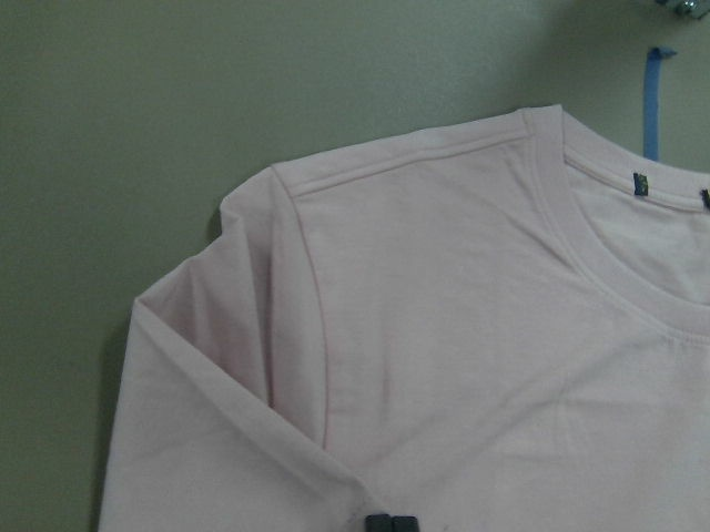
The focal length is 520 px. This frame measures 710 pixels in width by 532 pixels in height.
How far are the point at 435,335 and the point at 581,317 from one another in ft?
0.252

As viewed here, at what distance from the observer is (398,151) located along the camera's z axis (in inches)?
9.39

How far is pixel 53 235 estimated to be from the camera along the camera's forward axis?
0.192 m

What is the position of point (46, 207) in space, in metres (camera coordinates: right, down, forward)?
(-0.116, -0.023, 0.193)

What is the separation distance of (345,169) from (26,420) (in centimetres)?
15.5

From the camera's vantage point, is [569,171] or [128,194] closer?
[128,194]

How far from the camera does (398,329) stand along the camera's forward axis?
0.721 feet

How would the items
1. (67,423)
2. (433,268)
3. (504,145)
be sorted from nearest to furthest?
1. (67,423)
2. (433,268)
3. (504,145)

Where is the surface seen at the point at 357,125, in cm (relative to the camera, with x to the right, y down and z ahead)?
(0.1, -6.6, 23.6)

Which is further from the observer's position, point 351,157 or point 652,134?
point 652,134

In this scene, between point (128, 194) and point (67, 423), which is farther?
point (128, 194)

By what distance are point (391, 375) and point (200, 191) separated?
109 millimetres

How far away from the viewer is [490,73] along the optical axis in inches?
10.32

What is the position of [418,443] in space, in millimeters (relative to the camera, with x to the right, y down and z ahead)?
(26, 72, 211)

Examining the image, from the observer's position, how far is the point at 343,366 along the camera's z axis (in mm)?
210

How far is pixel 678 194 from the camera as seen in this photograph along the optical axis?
27.9 centimetres

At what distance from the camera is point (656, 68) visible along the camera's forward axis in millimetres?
295

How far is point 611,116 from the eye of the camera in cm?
27.8

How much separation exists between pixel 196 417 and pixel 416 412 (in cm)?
8.8

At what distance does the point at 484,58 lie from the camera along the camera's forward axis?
263 mm

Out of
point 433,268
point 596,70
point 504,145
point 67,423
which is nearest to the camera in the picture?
point 67,423

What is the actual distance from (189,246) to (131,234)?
0.86 inches

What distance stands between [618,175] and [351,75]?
5.87 inches
